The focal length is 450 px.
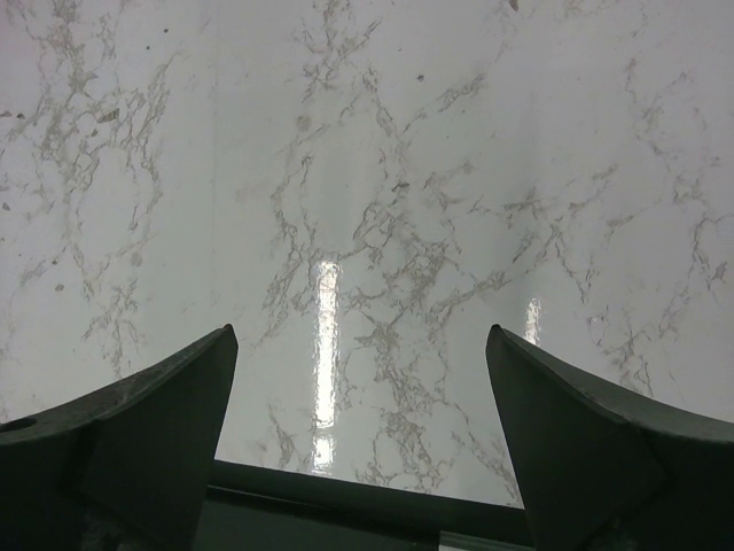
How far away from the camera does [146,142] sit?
1.297 ft

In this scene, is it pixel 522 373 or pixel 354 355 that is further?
pixel 354 355

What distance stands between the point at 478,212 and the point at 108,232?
0.33 meters

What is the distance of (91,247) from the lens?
412 millimetres

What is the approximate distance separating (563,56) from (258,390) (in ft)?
1.11

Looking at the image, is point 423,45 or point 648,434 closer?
point 648,434

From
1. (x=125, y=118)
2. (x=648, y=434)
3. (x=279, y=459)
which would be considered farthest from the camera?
(x=125, y=118)

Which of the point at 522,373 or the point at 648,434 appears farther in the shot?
the point at 522,373

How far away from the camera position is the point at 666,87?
0.29m

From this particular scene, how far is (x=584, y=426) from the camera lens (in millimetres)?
83

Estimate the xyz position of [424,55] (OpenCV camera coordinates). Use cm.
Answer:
(4.4, -16.3, 33.0)

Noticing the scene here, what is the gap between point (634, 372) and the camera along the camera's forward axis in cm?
29.4

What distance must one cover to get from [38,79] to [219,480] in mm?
414

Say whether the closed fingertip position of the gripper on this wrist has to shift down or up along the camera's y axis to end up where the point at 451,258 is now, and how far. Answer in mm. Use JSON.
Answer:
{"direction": "up", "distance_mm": 34}

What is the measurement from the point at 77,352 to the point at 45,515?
1.386 ft

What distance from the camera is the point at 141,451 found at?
0.09 meters

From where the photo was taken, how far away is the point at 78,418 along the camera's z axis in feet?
0.26

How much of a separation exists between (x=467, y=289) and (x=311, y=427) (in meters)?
0.16

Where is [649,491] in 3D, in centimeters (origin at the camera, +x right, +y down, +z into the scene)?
(4.1, 3.1, 6.4)

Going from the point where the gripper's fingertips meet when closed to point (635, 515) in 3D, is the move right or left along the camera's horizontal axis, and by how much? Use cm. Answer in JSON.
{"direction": "right", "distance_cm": 4.4}

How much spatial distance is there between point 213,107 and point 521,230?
270mm

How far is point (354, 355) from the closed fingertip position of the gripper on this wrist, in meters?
0.20

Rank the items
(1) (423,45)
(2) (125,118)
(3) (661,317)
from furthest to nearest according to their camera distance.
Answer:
(2) (125,118) → (1) (423,45) → (3) (661,317)

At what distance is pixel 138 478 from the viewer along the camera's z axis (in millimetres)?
86

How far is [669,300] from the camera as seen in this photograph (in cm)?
28.8

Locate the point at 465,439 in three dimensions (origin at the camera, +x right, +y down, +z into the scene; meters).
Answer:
(0.073, 0.118, 0.324)

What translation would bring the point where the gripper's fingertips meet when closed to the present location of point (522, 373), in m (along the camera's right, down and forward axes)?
(0.043, 0.004, -0.033)
